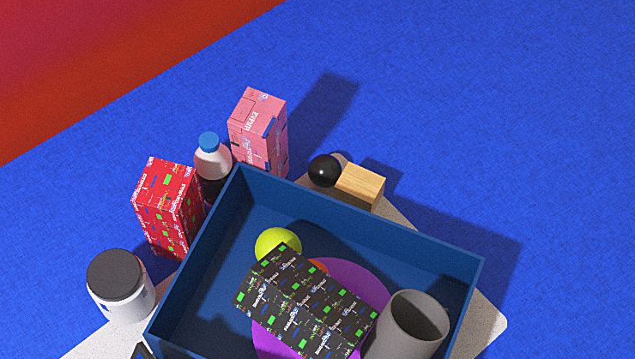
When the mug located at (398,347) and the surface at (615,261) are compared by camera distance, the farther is the surface at (615,261).
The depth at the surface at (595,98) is 4.9 feet.
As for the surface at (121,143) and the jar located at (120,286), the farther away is the surface at (121,143).
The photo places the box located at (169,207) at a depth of 3.8 feet.
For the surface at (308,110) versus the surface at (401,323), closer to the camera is the surface at (401,323).
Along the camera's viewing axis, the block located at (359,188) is 4.4 feet out.
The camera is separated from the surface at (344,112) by 4.8 feet.
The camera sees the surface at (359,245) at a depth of 4.4 feet.
